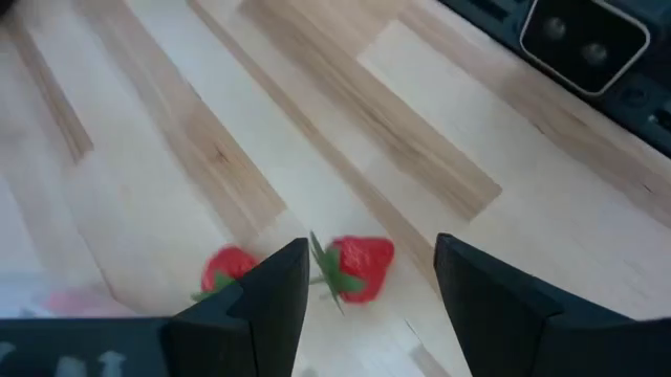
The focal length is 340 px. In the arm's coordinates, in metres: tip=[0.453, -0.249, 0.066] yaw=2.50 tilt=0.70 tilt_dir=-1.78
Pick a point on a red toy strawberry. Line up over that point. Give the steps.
Red toy strawberry: pixel (354, 261)
Where the gripper would land: (402, 264)
Offset right in the image ≈ -0.016 m
Offset up in the image ≈ -0.001 m
Image right, in the arm's axes = (cos(yaw), sin(yaw)) = (cos(2.50), sin(2.50)) = (-0.801, 0.598)
Image up, in the arm's axes = (-sin(yaw), cos(yaw)) = (-0.598, -0.801)
Move = offset right × image right + offset up × image up = -0.016 × (-0.801, 0.598) + (-0.001) × (-0.598, -0.801) = (0.013, -0.009) m
Target = tip + move = (0.453, -0.249) + (0.013, -0.009) = (0.466, -0.258) m
Length of the move = √(0.013² + (-0.009)²) = 0.016 m
Lined up already (within 0.02 m)? 0.016 < 0.02, so yes
